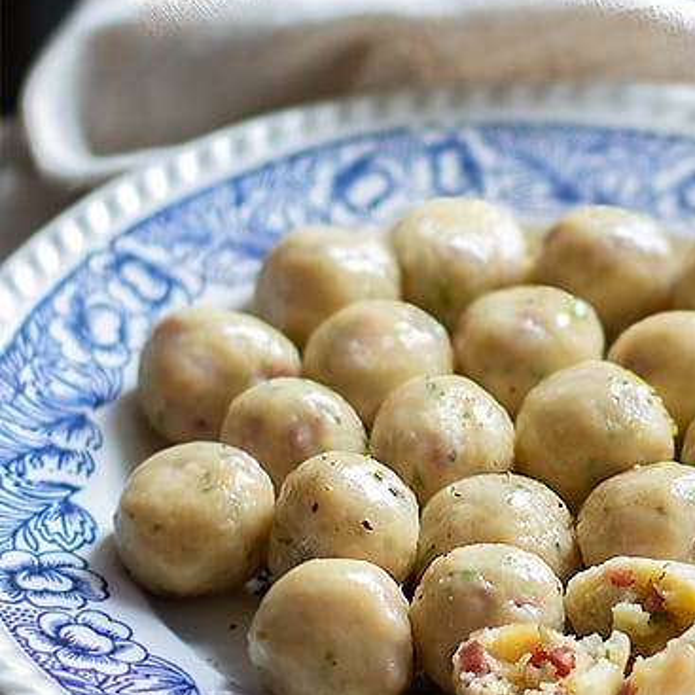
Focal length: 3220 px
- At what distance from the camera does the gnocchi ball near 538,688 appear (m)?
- ~0.719 meters
